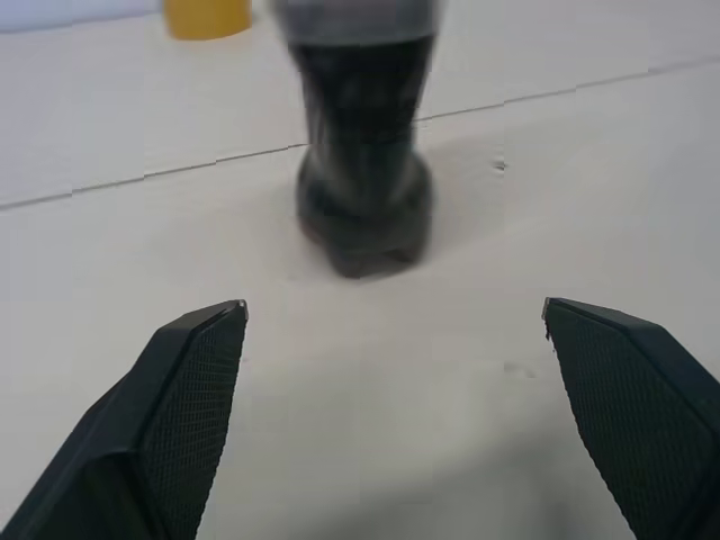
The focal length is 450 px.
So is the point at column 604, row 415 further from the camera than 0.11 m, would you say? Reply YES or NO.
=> NO
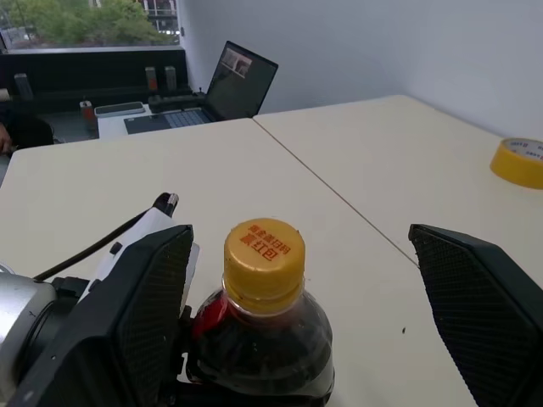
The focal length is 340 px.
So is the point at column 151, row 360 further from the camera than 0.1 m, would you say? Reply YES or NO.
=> NO
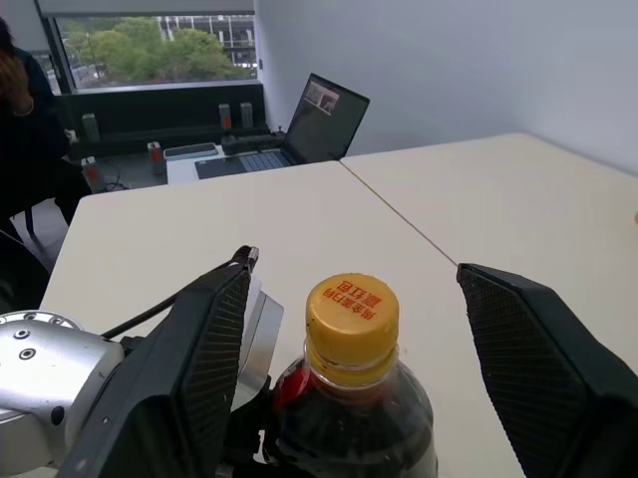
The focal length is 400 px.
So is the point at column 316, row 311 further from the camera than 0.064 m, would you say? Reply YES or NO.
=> YES
